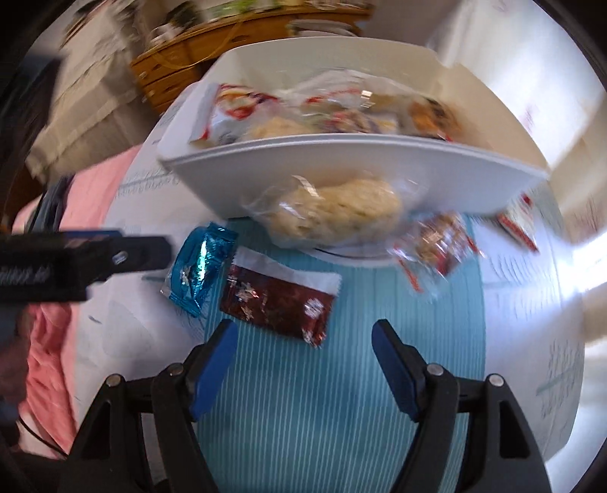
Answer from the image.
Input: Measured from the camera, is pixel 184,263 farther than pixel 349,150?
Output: yes
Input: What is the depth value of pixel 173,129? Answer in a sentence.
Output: Its depth is about 13.4cm.
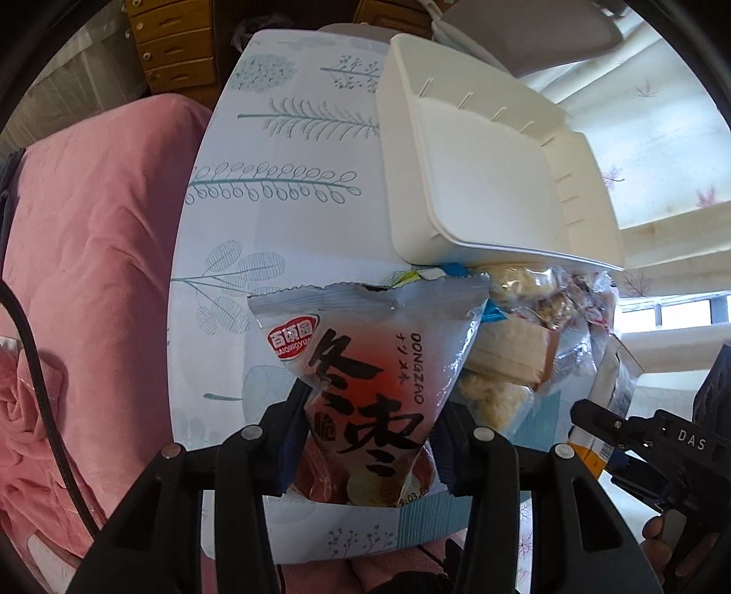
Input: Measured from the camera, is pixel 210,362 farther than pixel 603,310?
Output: no
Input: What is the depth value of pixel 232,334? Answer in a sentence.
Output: Its depth is about 20.2cm.
